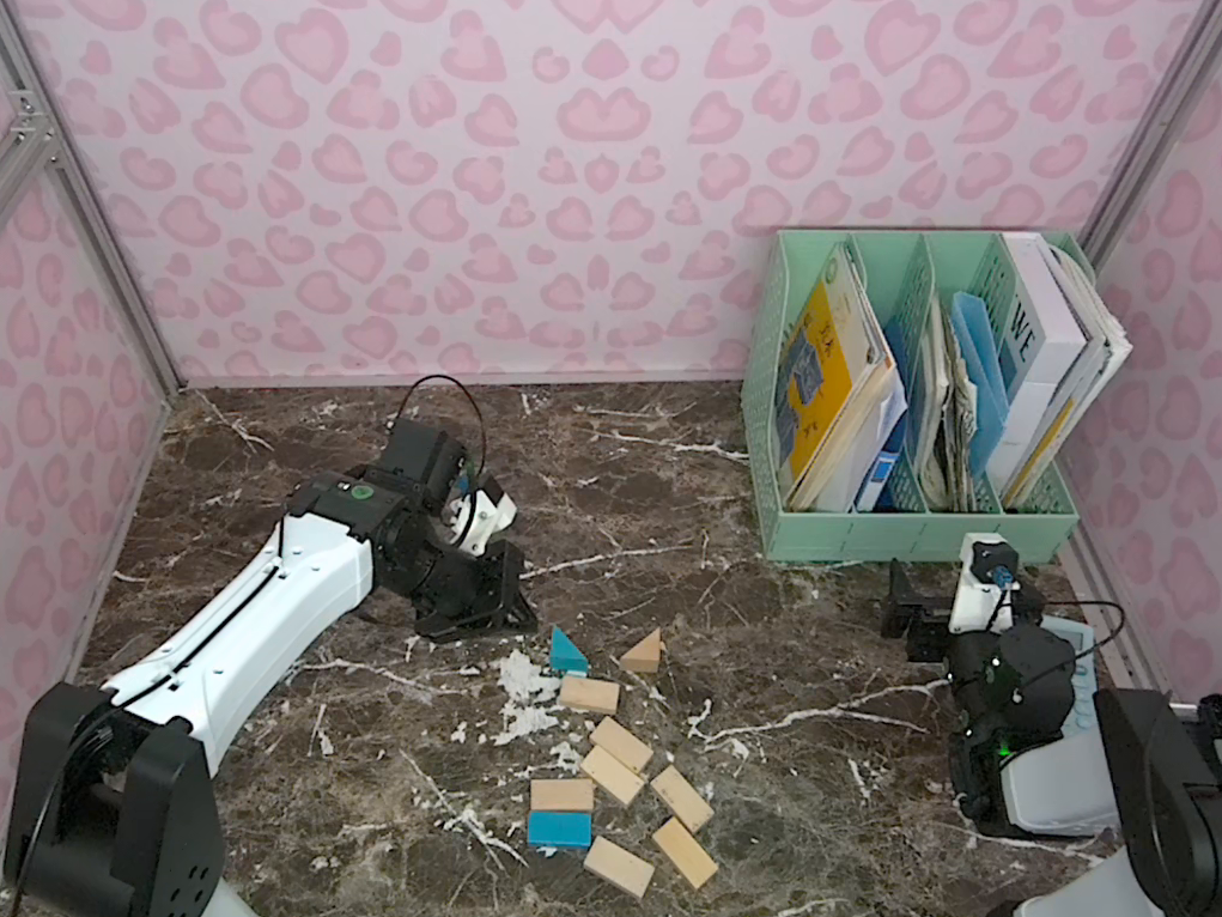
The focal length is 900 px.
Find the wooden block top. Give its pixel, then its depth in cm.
(577, 693), 93.4 cm
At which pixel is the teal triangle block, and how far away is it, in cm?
(567, 656), 94.9 cm
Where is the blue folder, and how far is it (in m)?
(978, 351), 0.911 m
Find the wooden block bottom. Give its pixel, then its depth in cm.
(618, 866), 82.7 cm
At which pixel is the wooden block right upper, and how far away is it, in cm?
(675, 789), 86.9 cm
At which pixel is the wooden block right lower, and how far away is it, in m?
(673, 837), 0.839 m
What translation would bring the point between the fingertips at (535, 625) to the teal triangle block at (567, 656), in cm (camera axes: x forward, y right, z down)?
12.8, 3.2, 5.7
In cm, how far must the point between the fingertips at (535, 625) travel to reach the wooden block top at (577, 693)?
15.2
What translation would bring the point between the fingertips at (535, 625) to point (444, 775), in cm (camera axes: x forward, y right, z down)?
6.7, -9.2, 16.1
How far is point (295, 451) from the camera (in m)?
1.17
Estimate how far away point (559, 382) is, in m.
1.24
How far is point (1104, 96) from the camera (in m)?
0.96
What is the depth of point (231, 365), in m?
1.26
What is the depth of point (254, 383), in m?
1.25
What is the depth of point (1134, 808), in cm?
50.2
